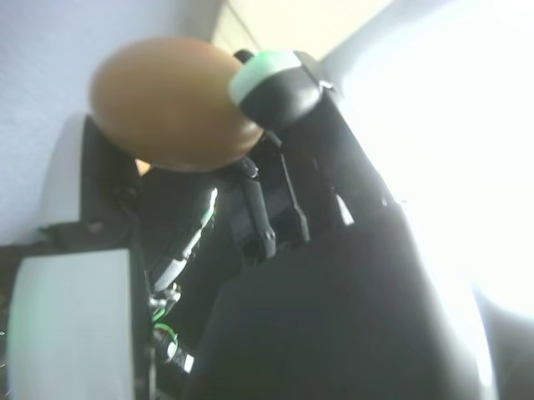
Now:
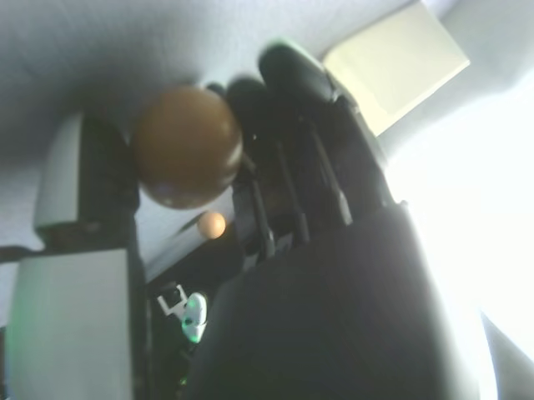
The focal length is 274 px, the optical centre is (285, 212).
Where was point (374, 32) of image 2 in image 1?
out of view
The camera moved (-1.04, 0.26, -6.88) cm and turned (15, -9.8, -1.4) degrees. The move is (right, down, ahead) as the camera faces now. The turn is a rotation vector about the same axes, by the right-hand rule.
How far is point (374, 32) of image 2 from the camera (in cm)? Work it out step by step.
In image 1: out of view, so can't triangulate
Depth ≈ 22.4 cm
